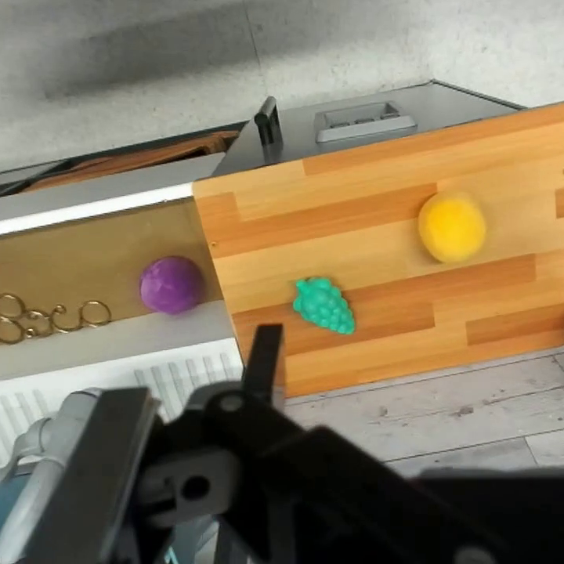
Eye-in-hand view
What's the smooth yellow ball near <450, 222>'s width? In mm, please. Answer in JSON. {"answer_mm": 57}
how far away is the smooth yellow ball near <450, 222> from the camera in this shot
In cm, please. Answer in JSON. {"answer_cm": 50.8}
